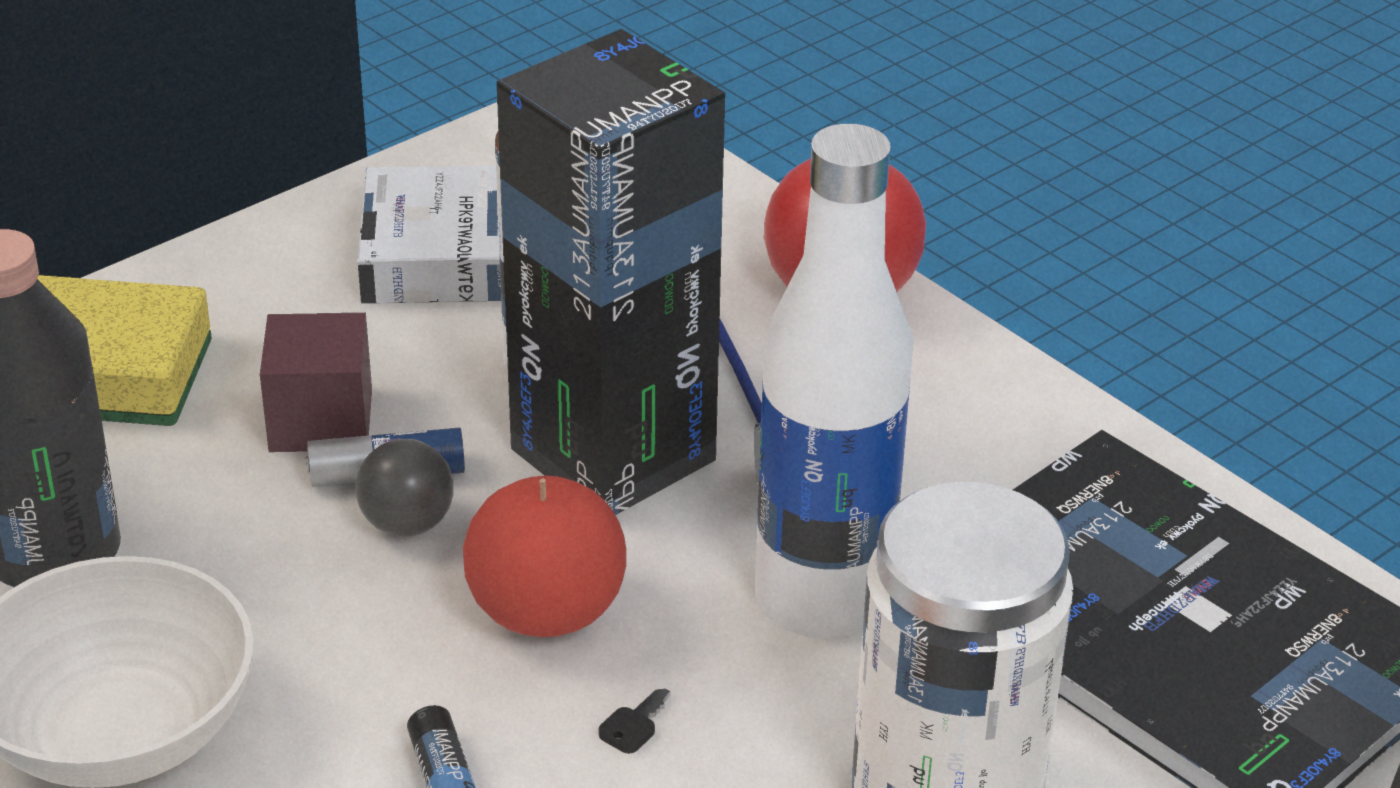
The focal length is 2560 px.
Which is the more distant of the spot at column 583, row 443 and the jar at pixel column 962, row 641?
a) the jar at pixel column 962, row 641 b) the spot at column 583, row 443
Answer:
b) the spot at column 583, row 443
For my depth test, please say which of the bottle at pixel column 832, row 398 and the box at pixel column 429, row 235 is the farther object.
a) the bottle b) the box
Answer:
b) the box
Depth reading at the spot at column 466, row 265?
a) 186 cm b) 127 cm c) 273 cm
Answer:
b) 127 cm
Judging by depth only, is the spot at column 786, row 253 nearer to the viewer than the spot at column 1141, row 229?
a) No b) Yes
Answer:
b) Yes
Compute the depth of the spot at column 1189, row 433 in camera coordinates.
a) 157 cm b) 228 cm c) 331 cm d) 481 cm
Answer:
b) 228 cm
Could you work out the distance between the jar at pixel column 962, row 641 and the bottle at pixel column 832, row 398?
a) 13 cm b) 7 cm
Answer:
a) 13 cm
